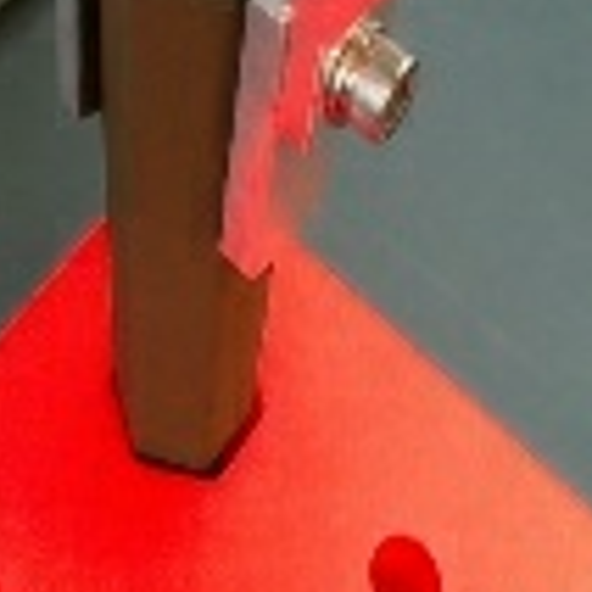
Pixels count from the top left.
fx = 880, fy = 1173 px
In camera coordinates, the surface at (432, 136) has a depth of 0.32 meters.
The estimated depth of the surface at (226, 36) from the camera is 0.12 meters.
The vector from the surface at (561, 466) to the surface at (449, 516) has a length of 0.08 meters.
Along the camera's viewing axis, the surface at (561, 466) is 0.27 meters out.
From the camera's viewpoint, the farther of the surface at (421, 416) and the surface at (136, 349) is the surface at (421, 416).
